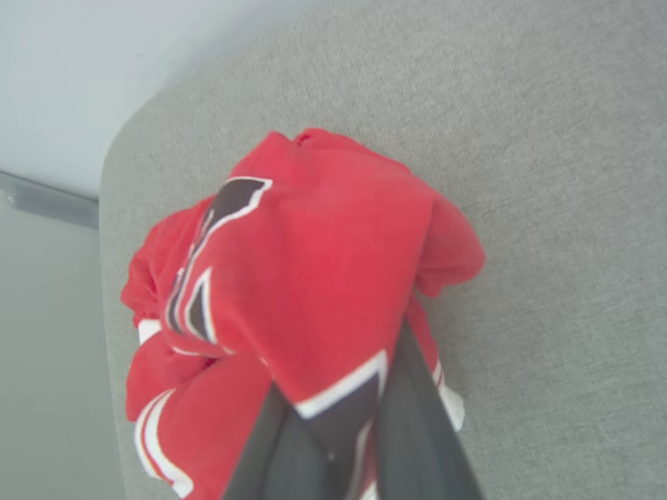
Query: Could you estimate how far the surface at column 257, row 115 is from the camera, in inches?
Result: Around 10.9 inches.
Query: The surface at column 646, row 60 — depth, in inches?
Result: Somewhere near 6.8 inches.
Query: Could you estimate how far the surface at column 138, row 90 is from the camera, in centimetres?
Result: 50.8 centimetres.
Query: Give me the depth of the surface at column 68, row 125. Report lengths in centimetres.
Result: 54.5 centimetres or so.
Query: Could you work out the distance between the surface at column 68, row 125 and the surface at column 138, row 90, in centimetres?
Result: Estimated: 13.1 centimetres.
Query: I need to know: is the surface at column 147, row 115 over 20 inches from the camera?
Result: no
